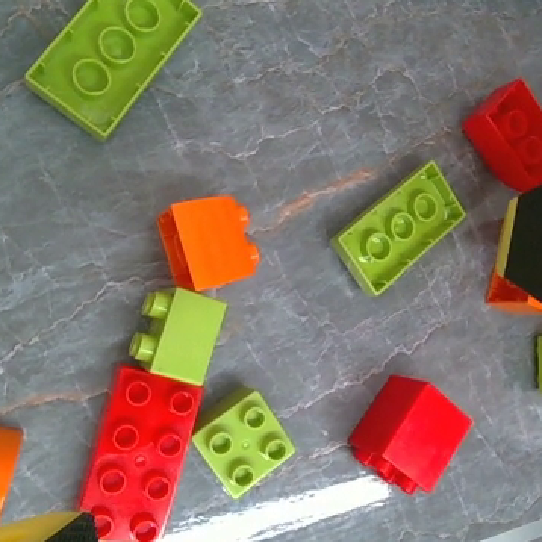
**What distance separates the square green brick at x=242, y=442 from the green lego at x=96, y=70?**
~149 mm.

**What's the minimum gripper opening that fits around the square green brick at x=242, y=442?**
~31 mm.

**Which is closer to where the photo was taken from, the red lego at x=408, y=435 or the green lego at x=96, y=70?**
The green lego.

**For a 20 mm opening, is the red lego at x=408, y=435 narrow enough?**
No.

